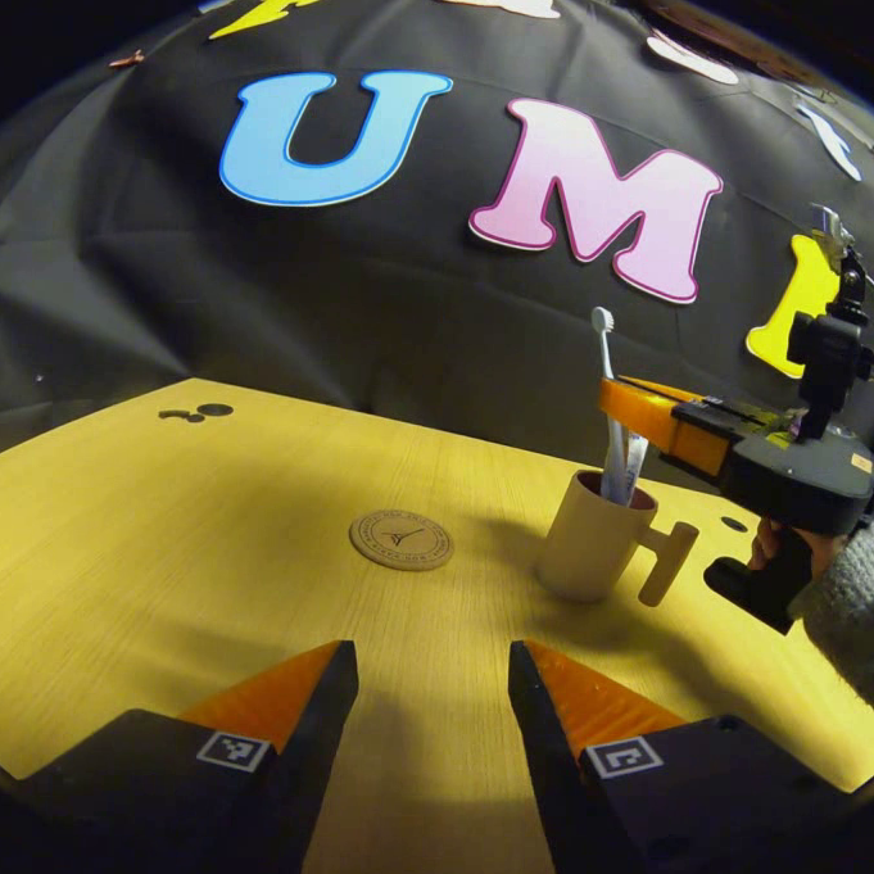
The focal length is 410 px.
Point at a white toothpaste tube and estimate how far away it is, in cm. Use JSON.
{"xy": [633, 466], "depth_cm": 31.5}
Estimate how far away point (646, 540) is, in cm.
31.0
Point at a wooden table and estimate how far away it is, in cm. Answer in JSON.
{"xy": [136, 560], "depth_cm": 23.4}
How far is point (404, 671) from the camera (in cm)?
23.2
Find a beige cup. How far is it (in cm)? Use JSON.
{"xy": [587, 553], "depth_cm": 32.0}
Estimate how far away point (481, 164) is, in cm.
40.8
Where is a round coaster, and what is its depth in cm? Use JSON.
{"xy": [399, 539], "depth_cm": 36.7}
